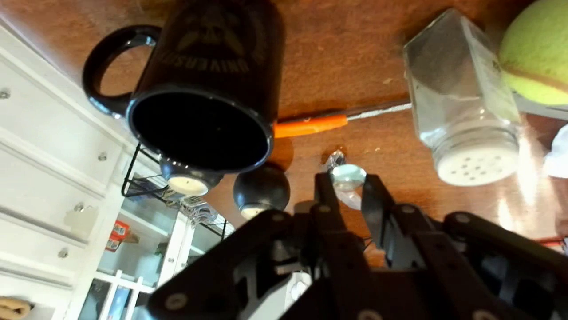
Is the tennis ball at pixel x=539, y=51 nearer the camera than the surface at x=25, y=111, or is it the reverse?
The tennis ball at pixel x=539, y=51.
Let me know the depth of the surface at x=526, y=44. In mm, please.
Roughly 181 millimetres.
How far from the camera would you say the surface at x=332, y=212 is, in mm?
Roughly 124 millimetres.
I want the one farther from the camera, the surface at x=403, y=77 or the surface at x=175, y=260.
The surface at x=175, y=260 is further away.
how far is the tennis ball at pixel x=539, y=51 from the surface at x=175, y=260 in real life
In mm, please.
It comes to 1947 millimetres.
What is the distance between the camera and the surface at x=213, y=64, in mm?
The camera is 162 millimetres from the surface at x=213, y=64.
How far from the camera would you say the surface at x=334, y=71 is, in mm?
It's about 258 millimetres away.
